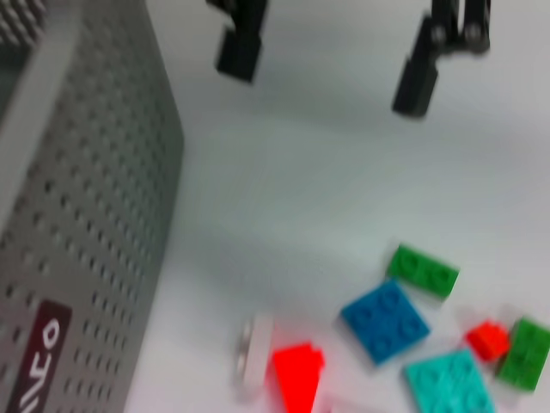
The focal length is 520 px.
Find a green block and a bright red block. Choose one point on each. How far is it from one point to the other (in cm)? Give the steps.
Green block: pixel (421, 269), depth ≈ 25.7 cm
Bright red block: pixel (296, 375), depth ≈ 23.5 cm
Gap in the image plane ≈ 7.6 cm
Depth gap = 25.7 − 23.5 = 2.2 cm
Distance = √(gap in the image plane² + depth gap²) = √(7.6² + 2.2²) = 7.9 cm
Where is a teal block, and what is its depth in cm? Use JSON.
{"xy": [447, 384], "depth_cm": 23.5}
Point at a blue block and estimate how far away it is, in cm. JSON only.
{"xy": [386, 321], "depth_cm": 24.7}
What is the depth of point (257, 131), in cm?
30.3
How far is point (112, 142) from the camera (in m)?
0.189
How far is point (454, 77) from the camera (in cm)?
31.2
